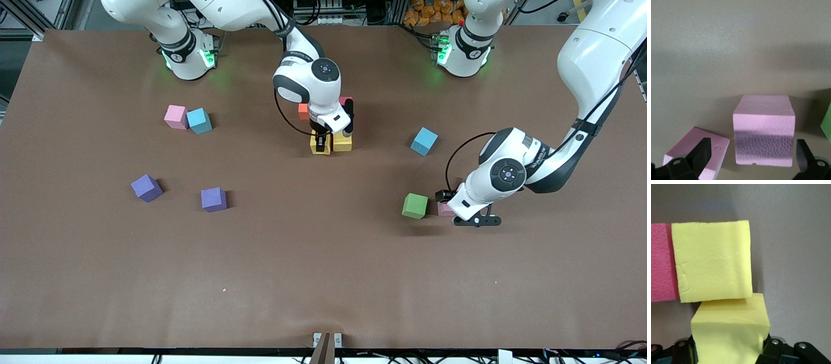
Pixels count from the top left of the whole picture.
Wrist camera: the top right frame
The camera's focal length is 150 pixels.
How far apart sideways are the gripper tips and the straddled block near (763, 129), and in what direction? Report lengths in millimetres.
Right by 11 mm.
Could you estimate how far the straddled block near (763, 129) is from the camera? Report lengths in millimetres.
Roughly 142 mm.
